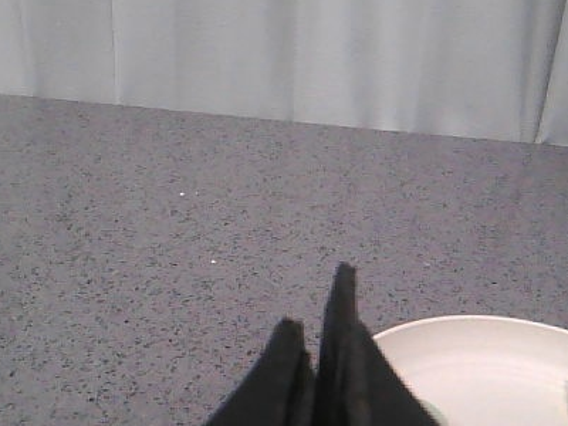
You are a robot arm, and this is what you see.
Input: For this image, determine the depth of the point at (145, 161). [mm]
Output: Roughly 627mm.
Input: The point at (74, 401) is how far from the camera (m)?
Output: The depth is 0.369m.
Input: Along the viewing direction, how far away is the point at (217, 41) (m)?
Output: Roughly 0.700m.
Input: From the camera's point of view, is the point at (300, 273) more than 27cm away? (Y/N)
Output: Y
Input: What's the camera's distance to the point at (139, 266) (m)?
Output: It's roughly 0.481m from the lens.
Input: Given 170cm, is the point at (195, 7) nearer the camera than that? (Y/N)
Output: Y
